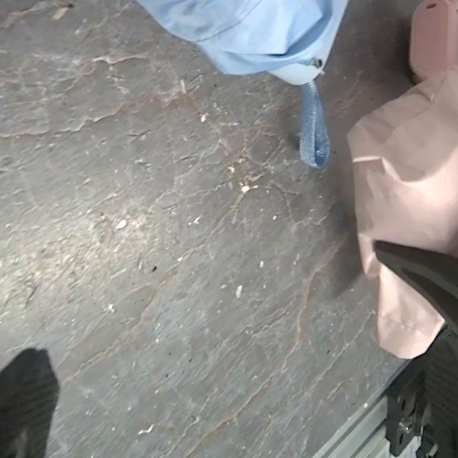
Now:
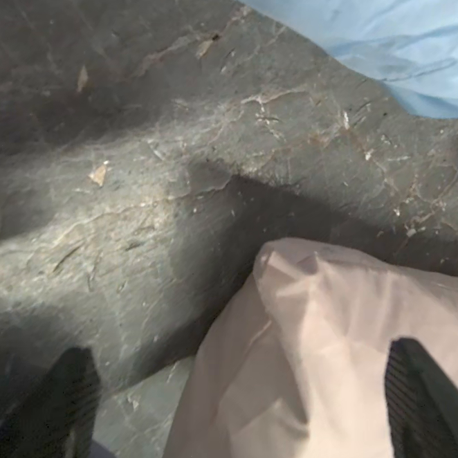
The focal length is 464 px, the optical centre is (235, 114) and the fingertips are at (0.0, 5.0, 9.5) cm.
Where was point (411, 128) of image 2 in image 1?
[239, 100]
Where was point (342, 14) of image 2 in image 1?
out of view
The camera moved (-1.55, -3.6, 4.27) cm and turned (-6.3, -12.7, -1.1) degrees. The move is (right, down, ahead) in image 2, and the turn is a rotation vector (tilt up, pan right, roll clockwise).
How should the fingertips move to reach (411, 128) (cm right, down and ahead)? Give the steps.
In image 1: (239, 100)
Lens distortion: small
Without the rotation = (239, 100) rotated by (6.3, 12.7, 1.1) degrees = (345, 48)
Disparity in y = 48 - 128 = -80 px
Pixels from centre = 48 - 114 = -66 px
Depth = (focal length × move down - pixels from centre × move ahead) / disparity = (464 × (-3.6) - (-66) × 4.27) / (-80) = (-1670.4 - (-281.82)) / (-80) = -1388.58 / (-80) = 17.4 cm
Right of the camera = (x - centre x) × depth / focal length = (411 - 235) × 17.4 / 464 = 6.6 cm
Down from the camera = (y - centre y) × depth / focal length = (128 - 114) × 17.4 / 464 = 0.5 cm
Offset = (right, down, depth) - fingertips = (6.6, 0.5, 17.4) - (0.0, 5.0, 9.5) = (6.6, -4.5, 7.9) cm
Between the fingers? no
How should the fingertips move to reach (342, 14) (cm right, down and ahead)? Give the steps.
In image 1: out of view, so can't triangulate
Depth by eye ≈ 9.4 cm
Right of the camera = (x - centre x) × depth / focal length = (342 - 235) × 9.4 / 464 = 2.2 cm
Down from the camera = (y - centre y) × depth / focal length = (14 - 114) × 9.4 / 464 = -2.0 cm
Offset = (right, down, depth) - fingertips = (2.2, -2.0, 9.4) - (0.0, 5.0, 9.5) = (2.2, -7.0, -0.1) cm
Between the fingers? no
